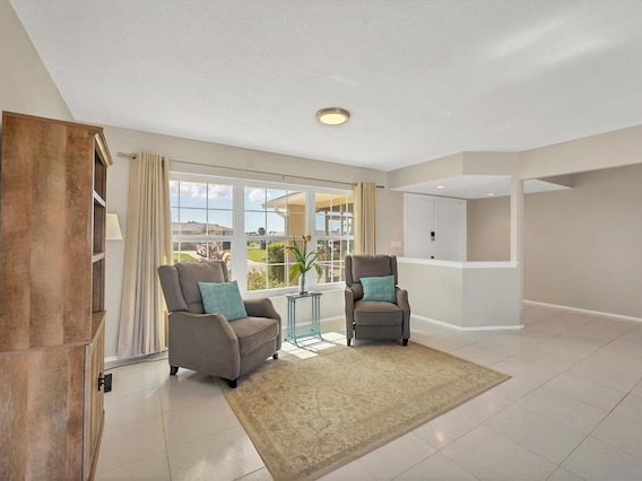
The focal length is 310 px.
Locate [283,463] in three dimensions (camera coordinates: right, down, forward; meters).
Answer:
(-0.21, 1.26, 1.75)

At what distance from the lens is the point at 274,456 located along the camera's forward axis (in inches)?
71.3

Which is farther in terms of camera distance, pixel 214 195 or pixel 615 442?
pixel 214 195

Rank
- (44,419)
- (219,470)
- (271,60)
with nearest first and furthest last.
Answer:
(44,419), (219,470), (271,60)

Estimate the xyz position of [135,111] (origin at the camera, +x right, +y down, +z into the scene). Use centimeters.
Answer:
(-168, -117, 290)

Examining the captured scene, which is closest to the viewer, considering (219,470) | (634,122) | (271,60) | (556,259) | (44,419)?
(44,419)

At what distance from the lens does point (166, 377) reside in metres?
2.89

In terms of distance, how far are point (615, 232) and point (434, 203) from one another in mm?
2808

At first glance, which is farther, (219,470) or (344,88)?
(344,88)

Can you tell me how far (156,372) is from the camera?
3.01m

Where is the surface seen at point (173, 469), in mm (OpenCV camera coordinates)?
(-805, 1258, 1742)

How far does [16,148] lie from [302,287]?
293cm

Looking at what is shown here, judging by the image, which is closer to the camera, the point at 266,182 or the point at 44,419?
the point at 44,419

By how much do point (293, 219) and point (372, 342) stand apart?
202 cm

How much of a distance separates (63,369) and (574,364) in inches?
157

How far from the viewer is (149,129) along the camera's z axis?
3368mm

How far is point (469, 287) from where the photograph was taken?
4077mm

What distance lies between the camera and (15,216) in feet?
4.58

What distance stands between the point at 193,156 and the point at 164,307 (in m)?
1.74

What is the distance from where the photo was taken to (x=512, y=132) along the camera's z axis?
3.32 metres

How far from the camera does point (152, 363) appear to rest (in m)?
3.23

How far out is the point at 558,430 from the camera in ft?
6.33

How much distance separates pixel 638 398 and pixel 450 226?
4306 mm
